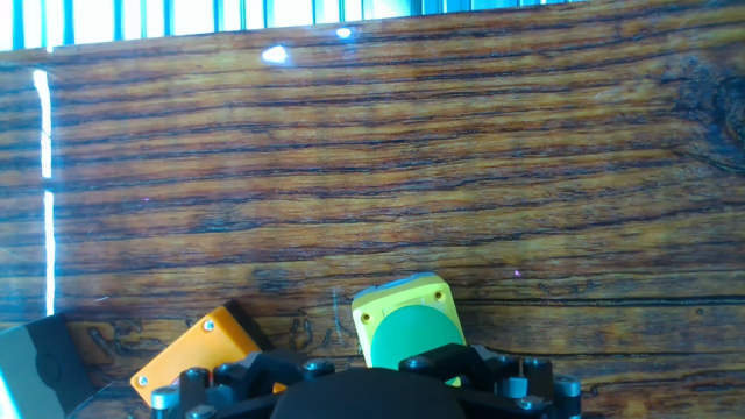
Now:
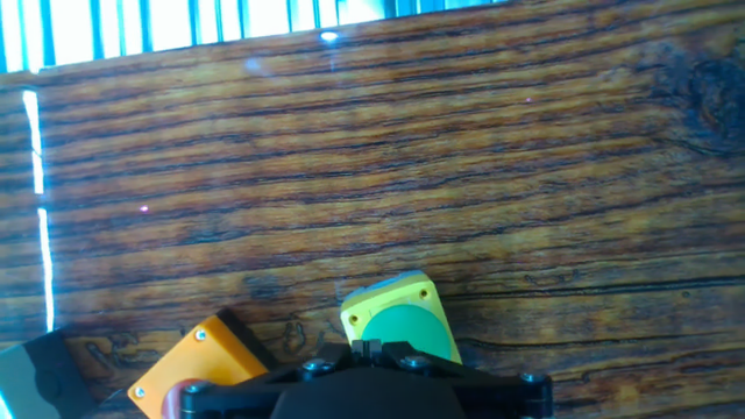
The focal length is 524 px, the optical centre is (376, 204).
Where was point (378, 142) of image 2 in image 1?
[397, 140]
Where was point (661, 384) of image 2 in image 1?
[670, 402]
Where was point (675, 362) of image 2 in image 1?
[685, 380]
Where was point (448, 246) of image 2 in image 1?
[462, 249]
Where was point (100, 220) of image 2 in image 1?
[110, 203]
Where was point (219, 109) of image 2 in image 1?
[238, 98]
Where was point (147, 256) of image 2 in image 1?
[156, 243]
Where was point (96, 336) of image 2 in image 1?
[98, 322]
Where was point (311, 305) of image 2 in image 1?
[320, 302]
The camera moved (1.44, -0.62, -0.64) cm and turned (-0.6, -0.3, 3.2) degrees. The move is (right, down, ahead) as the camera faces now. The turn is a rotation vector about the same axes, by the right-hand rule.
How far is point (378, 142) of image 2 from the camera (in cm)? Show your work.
Match in image 1: (397, 140)
Lens distortion: small
Without the rotation = (397, 140) rotated by (0.6, 0.3, -3.2) degrees = (396, 133)
Disparity in x = 396 - 378 = 18 px
Pixels from centre = 396 - 376 = 20 px
Depth = (focal length * move right - pixels from centre * move ahead) / disparity = (524 * 1.44 - 20 * (-0.64)) / 18 = (754.56 - (-12.8)) / 18 = 767.36 / 18 = 42.6 cm
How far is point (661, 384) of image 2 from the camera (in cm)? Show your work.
Match in image 1: (670, 402)
Lens distortion: small
Without the rotation = (670, 402) rotated by (0.6, 0.3, -3.2) degrees = (683, 380)
Disparity in x = 683 - 661 = 22 px
Pixels from centre = 683 - 376 = 307 px
Depth = (focal length * move right - pixels from centre * move ahead) / disparity = (524 * 1.44 - 307 * (-0.64)) / 22 = (754.56 - (-196.48)) / 22 = 951.04 / 22 = 43.2 cm
